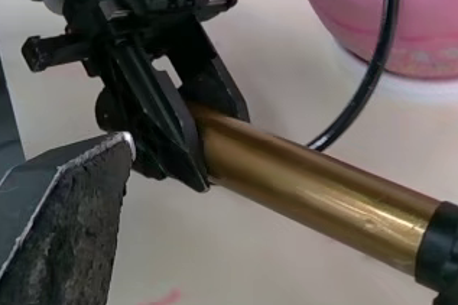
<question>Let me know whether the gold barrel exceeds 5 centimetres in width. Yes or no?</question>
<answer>No.</answer>
